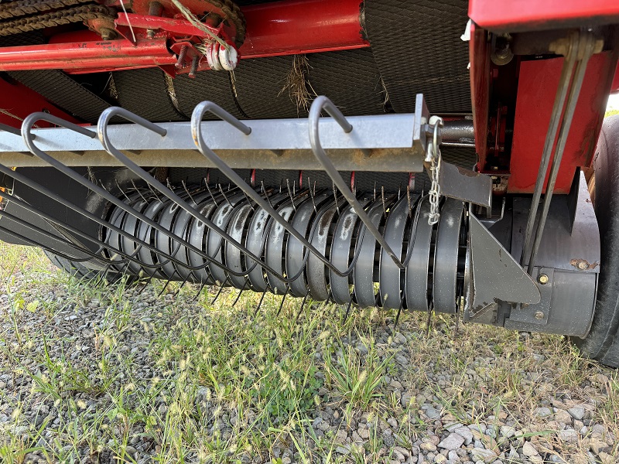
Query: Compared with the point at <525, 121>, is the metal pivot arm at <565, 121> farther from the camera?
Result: No.
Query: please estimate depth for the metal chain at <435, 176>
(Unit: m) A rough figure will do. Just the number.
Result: 1.3
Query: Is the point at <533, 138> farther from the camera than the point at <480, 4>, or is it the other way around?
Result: point at <533, 138>
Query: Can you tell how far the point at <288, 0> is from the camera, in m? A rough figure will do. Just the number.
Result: 1.7
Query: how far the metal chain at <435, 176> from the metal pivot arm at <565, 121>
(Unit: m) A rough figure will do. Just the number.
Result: 0.3
